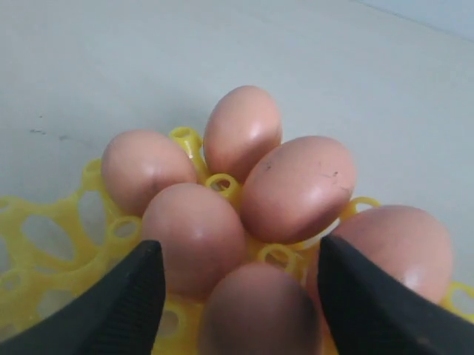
The gripper's remaining advance to be level with the brown egg at pixel (244,125) is 3.1 inches.
Lining the jaws up with the brown egg at pixel (244,125) requires a translation of 0.2 inches right and 1.1 inches up.
